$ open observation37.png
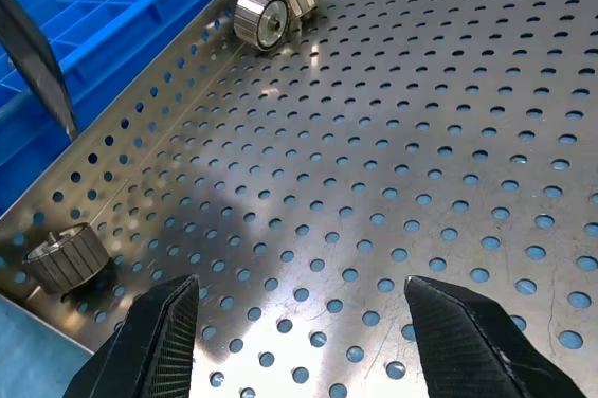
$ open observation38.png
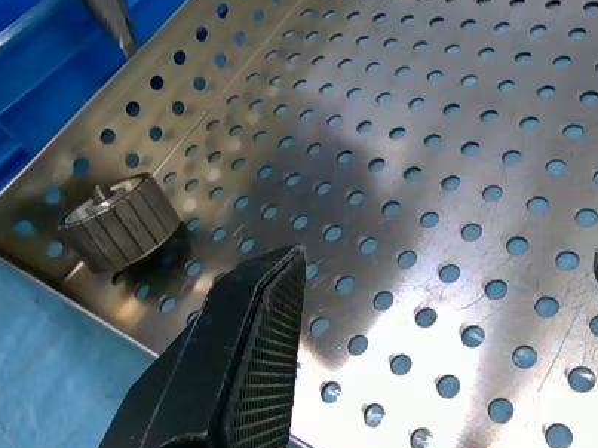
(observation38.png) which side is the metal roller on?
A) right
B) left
B)
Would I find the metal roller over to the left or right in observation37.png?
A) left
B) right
A)
